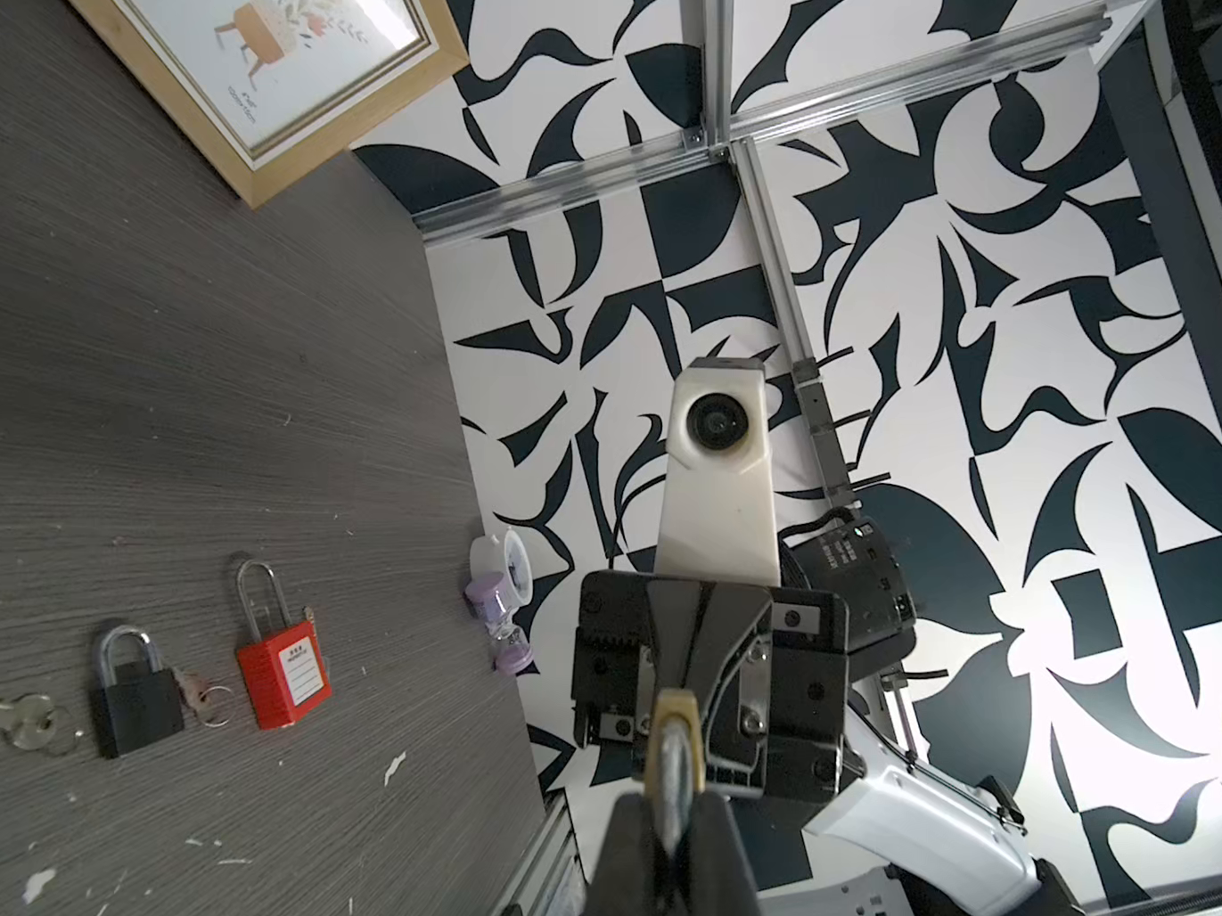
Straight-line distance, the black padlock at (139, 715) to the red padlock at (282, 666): 0.07m.
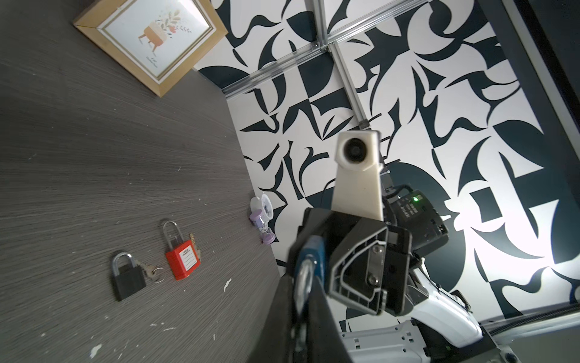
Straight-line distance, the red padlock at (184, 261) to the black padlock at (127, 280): 0.08m.
